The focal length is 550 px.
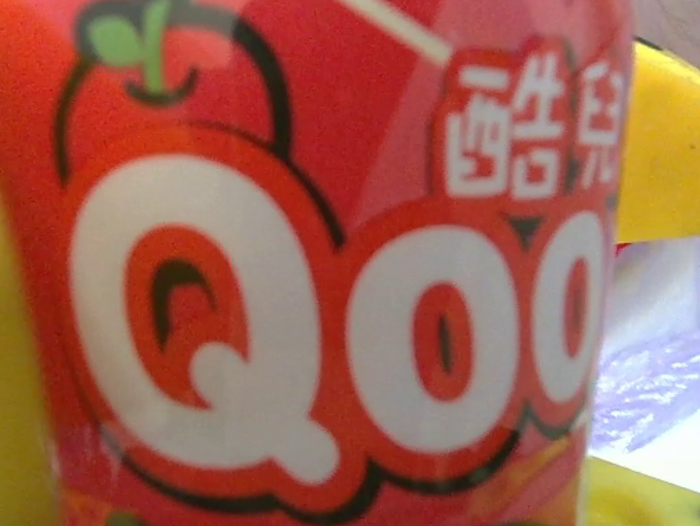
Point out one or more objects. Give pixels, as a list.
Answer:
- held bottle (304, 268)

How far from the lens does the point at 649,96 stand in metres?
0.076

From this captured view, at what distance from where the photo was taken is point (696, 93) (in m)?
0.076

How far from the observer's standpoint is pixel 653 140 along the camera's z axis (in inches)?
3.07

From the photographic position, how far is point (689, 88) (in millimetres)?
76
